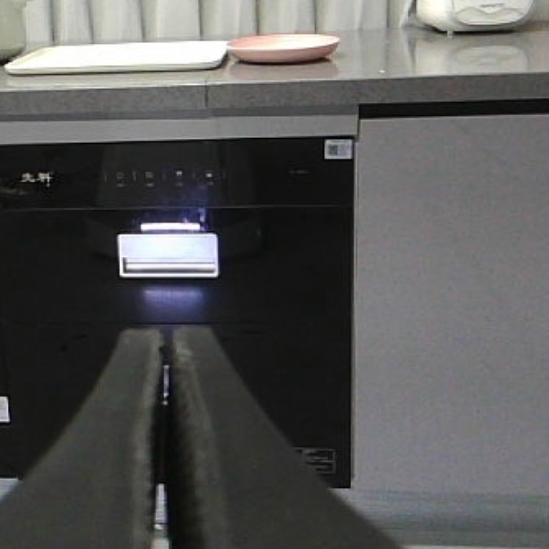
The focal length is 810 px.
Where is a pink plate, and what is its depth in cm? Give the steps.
Location: (269, 48)
Opposite edges: (228, 50), (336, 47)
Apparent span = sqrt((336 - 228)^2 + (50 - 47)^2) = 108 px
Actual span: about 18.0 cm
Depth = focal length * actual span / apparent span = 810 * 18.0 / 108 = 135.0 cm
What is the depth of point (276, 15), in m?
1.823
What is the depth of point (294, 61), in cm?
134.8
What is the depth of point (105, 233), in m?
1.325
